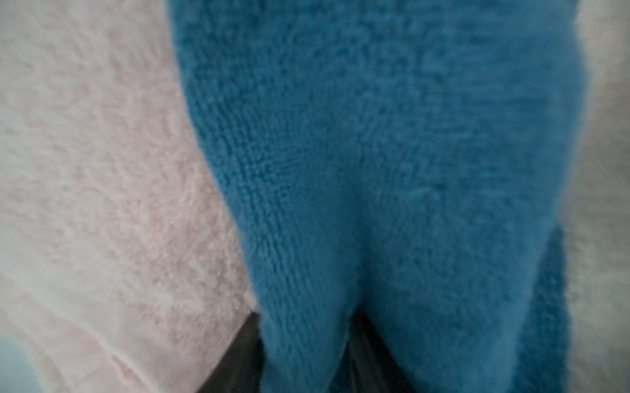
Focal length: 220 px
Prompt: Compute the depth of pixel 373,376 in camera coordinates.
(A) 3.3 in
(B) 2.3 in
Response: (B) 2.3 in

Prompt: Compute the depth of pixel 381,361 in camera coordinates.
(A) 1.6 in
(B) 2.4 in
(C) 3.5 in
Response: (B) 2.4 in

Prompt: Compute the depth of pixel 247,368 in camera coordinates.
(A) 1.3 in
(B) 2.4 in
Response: (B) 2.4 in

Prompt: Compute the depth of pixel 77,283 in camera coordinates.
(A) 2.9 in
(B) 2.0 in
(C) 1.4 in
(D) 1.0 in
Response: (A) 2.9 in

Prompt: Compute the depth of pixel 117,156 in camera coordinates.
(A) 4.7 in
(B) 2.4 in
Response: (B) 2.4 in

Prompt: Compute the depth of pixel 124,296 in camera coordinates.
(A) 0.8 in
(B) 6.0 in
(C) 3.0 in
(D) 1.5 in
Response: (C) 3.0 in

